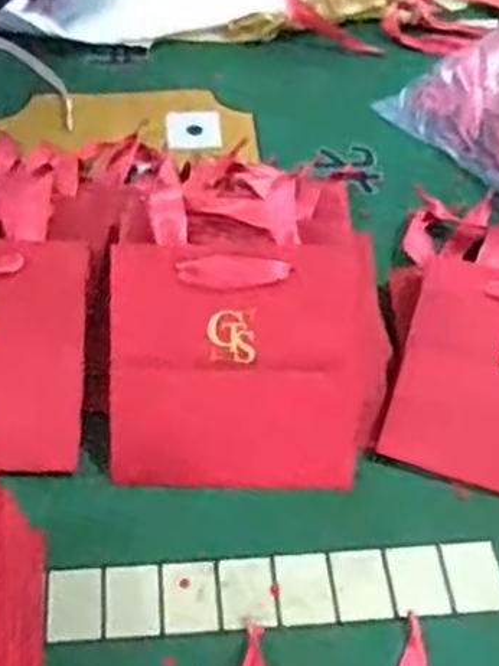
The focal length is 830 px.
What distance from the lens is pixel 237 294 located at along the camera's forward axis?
1.576 ft

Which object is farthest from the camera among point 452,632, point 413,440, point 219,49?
point 219,49

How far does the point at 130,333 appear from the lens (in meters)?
0.472

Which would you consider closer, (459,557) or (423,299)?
(459,557)

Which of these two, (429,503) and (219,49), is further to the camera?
(219,49)

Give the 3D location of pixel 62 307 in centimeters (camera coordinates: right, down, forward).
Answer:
(-11.2, -1.5, 49.6)

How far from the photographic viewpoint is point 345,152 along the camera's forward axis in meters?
0.668

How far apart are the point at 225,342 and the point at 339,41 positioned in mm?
393

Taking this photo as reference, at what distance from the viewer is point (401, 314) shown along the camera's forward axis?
55.1 centimetres

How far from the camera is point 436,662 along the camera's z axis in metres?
0.430

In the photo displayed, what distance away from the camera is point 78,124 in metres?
0.664

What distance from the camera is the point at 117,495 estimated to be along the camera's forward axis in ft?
1.549

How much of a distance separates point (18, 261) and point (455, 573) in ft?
1.014

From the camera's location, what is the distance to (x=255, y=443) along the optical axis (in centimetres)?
48.2

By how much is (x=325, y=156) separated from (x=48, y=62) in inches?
9.78

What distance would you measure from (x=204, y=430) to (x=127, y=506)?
62 millimetres

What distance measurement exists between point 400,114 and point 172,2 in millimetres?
237

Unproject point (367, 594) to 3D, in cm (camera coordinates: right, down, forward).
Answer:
(6.3, 14.1, 44.8)

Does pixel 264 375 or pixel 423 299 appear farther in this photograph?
pixel 423 299

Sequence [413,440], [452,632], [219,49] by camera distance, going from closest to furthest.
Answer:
1. [452,632]
2. [413,440]
3. [219,49]

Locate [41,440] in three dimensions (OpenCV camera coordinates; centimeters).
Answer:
(-12.4, 6.4, 48.6)

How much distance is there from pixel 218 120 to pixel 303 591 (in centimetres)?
39.9

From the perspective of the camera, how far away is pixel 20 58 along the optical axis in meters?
0.709
